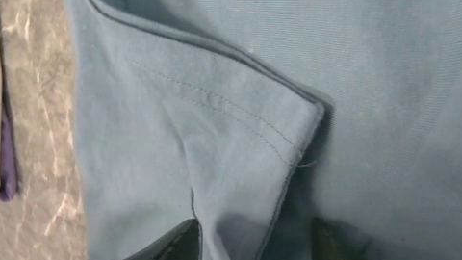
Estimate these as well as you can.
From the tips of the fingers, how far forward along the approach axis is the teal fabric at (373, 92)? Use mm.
21 mm
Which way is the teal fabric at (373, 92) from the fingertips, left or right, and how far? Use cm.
right 4.0 cm
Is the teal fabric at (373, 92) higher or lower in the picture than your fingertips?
higher
